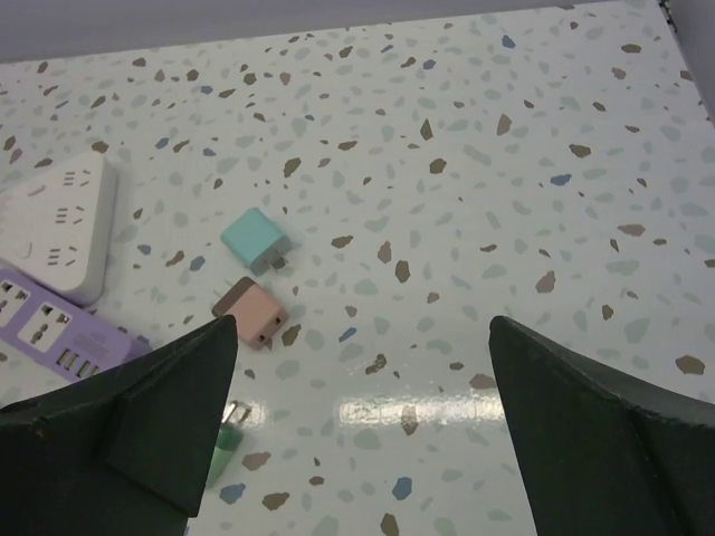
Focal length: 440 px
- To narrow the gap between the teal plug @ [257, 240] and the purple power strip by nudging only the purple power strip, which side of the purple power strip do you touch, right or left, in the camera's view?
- Left.
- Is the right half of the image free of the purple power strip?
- Yes.
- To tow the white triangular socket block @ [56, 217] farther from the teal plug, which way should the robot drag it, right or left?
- Left.
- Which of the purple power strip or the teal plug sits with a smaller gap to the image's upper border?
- The teal plug.
